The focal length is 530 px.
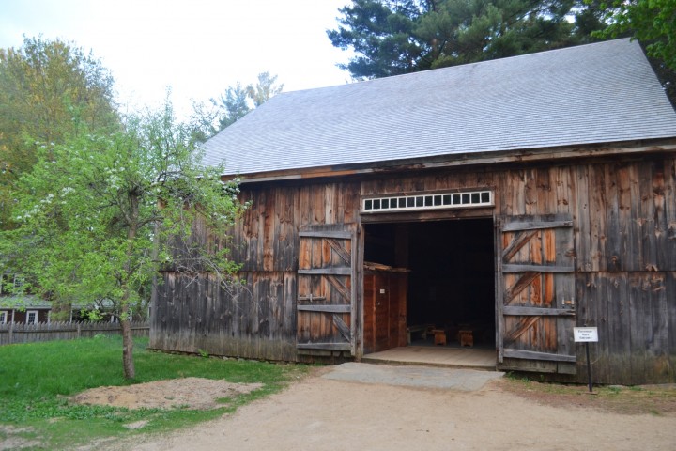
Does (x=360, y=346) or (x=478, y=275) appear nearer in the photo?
(x=360, y=346)

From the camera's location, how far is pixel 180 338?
1290 cm

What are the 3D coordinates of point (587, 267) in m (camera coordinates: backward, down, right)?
(-9.23, 0.73, 4.34)

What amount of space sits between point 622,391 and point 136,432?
24.1ft

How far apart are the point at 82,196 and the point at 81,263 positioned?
3.47 feet

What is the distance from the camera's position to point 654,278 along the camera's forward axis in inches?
349

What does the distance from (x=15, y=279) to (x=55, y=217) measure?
3.91ft

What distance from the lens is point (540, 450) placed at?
5500mm

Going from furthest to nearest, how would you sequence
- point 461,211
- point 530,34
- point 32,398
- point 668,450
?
point 530,34 > point 461,211 > point 32,398 > point 668,450

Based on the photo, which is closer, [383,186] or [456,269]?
[383,186]

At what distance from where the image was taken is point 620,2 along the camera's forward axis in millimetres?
11906

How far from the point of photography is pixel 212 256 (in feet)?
32.6

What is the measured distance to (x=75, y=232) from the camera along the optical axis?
8266 mm

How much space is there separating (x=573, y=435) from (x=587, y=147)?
5005mm

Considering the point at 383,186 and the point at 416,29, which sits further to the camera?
the point at 416,29

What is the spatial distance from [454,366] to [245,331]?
4.77 metres

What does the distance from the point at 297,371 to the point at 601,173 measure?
6.83m

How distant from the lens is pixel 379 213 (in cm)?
1105

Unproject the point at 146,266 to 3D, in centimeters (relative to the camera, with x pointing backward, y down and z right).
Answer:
(-880, 68, -317)

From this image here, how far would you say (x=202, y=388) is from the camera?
8.87 m

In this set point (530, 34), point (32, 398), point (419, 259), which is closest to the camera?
point (32, 398)

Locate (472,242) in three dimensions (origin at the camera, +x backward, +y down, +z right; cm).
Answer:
(-1872, 61, 475)

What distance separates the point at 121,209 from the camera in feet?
29.2
